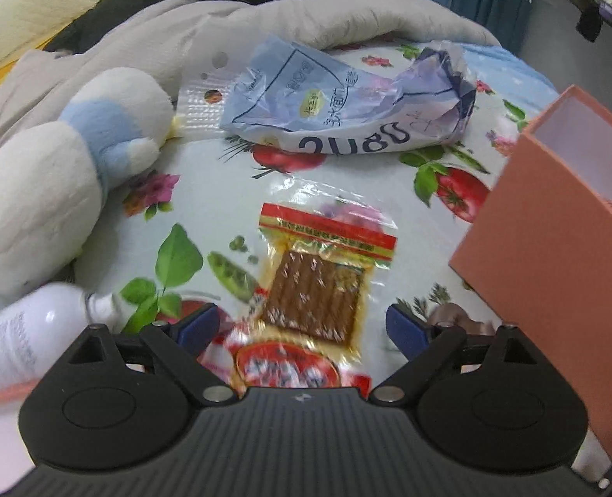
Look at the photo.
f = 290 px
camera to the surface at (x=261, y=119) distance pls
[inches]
9.8 in.
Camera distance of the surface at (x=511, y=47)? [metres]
1.310 m.
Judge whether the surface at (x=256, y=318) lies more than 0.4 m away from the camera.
No.
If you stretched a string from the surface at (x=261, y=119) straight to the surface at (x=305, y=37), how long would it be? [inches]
8.9 in.
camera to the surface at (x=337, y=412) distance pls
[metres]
0.055 m.
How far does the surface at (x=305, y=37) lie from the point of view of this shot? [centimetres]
35.3 cm.
